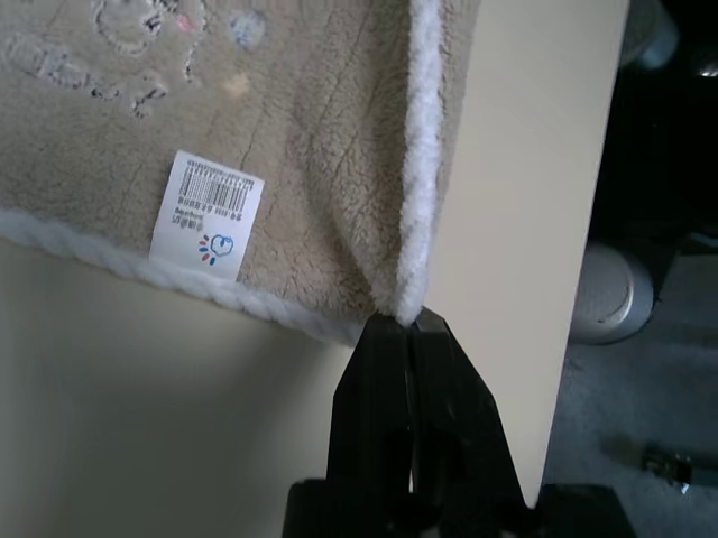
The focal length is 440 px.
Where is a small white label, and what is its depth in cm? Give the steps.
Position in the image: (210, 202)
Edges: (191, 270), (221, 166)
Size in the image = sqrt((221 - 191)**2 + (270 - 166)**2) = 108 px
Real size ~ 2.9 cm
Distance = focal length * real size / size in the image = 440 * 2.9 / 108 = 11.8 cm
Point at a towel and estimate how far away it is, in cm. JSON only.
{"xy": [328, 100], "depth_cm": 12.7}
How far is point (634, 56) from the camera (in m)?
0.387
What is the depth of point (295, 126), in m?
0.126
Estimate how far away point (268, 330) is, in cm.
14.3
